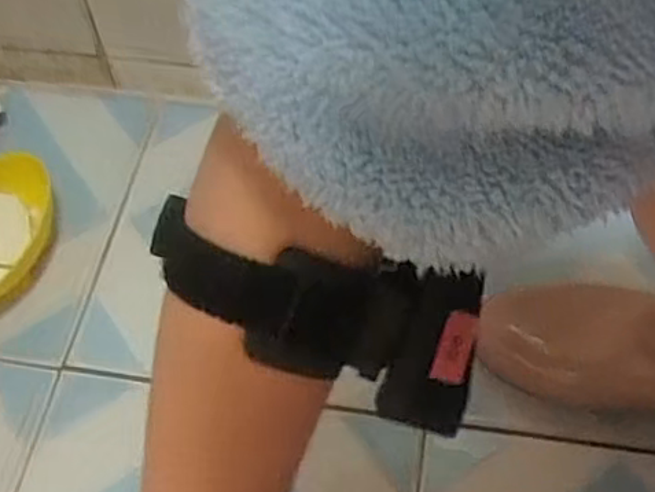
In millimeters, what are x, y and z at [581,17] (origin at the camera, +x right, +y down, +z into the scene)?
(50, -45, 162)

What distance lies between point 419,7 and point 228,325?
0.114 m

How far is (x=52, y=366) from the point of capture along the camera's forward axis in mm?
567

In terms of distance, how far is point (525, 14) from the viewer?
0.167 metres

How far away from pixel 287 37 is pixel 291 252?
0.236 feet

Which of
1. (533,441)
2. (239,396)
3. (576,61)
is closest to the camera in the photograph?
(576,61)

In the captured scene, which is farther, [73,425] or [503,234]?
[73,425]

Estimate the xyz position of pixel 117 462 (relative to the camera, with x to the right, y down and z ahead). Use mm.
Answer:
(-134, 138, 528)

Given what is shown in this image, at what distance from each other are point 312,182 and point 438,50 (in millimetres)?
49

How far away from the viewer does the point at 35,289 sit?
1.942ft

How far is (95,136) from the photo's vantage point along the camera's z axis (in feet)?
2.242

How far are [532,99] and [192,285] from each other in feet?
0.401

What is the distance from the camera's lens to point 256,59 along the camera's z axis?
0.197 meters

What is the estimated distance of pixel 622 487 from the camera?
1.681 ft

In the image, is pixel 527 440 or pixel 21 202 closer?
pixel 527 440

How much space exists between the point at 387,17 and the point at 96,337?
0.456 m

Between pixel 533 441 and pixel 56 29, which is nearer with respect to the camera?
pixel 533 441

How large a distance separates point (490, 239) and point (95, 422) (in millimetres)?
415

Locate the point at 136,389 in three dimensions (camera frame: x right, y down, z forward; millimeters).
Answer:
(-128, 96, 555)

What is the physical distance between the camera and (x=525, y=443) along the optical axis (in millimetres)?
533

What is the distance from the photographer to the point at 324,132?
0.194m

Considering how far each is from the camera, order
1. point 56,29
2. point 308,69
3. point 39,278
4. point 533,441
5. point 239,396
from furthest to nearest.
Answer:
point 56,29 → point 39,278 → point 533,441 → point 239,396 → point 308,69

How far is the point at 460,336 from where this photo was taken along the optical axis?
0.272 meters
